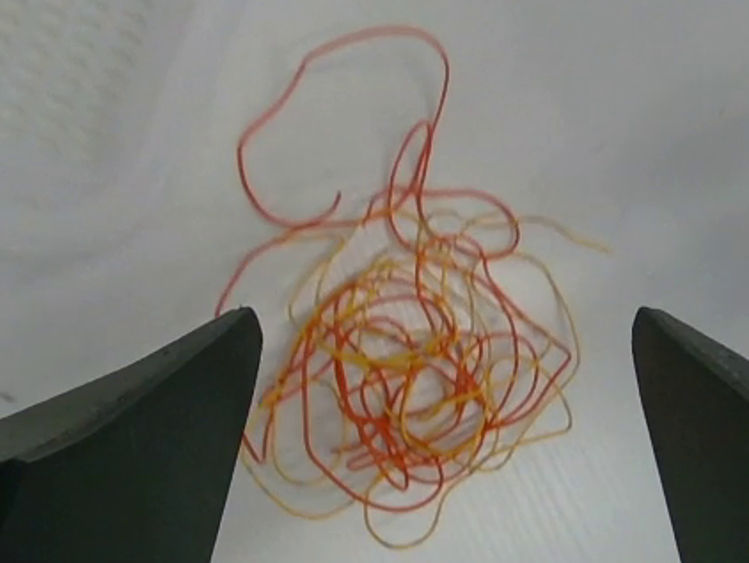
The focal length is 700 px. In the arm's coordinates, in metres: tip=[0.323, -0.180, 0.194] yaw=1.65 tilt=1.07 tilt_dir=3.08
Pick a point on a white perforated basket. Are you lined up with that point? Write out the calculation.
White perforated basket: pixel (43, 91)
Spot straight below the gripper: (323, 349)
Gap right in the picture ≈ -0.122 m
Gap up in the picture ≈ 0.109 m
Picture right, in the arm's axes = (cos(yaw), sin(yaw)) = (cos(1.65), sin(1.65)) = (-0.079, 0.997)
Picture up, in the arm's axes = (-sin(yaw), cos(yaw)) = (-0.997, -0.079)
Move = gap right × picture right + gap up × picture up = -0.122 × (-0.079, 0.997) + 0.109 × (-0.997, -0.079) = (-0.099, -0.130) m
Goal = tip + move = (0.323, -0.180) + (-0.099, -0.130) = (0.224, -0.310) m
Length of the move = √((-0.099)² + (-0.130)²) = 0.163 m
Lined up (within 0.02 m)? 0.163 ≥ 0.02, so no
